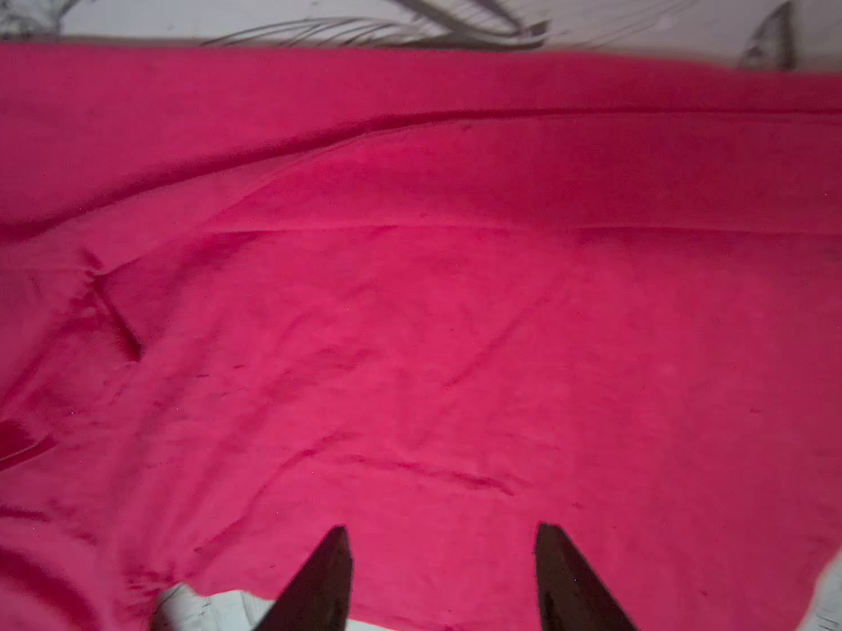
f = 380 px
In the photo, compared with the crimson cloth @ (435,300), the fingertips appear lower.
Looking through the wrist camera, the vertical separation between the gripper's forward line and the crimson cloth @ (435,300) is 12 mm up.
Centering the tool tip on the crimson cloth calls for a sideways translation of 8 mm left.
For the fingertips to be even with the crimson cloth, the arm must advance 125 mm.
